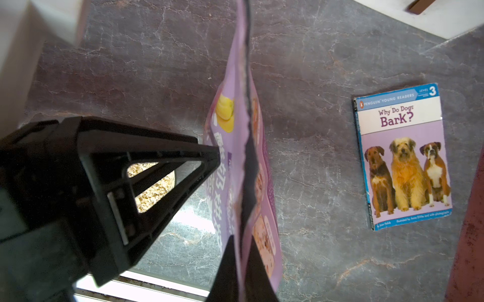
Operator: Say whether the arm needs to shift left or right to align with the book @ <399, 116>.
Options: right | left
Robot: right
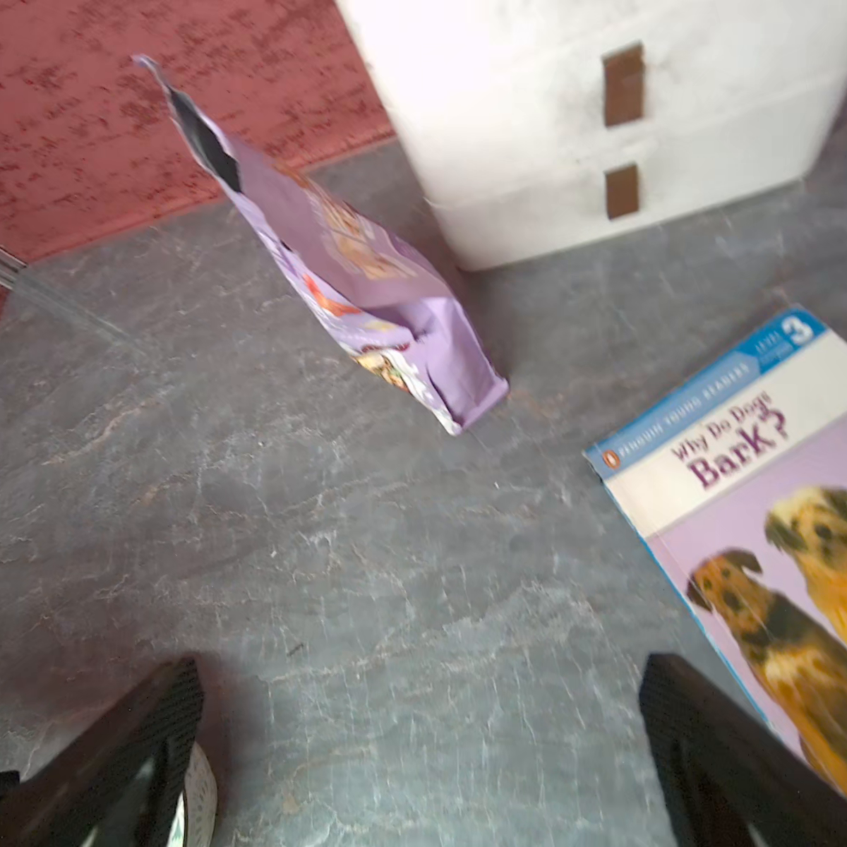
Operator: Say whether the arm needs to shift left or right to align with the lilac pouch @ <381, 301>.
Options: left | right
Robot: left
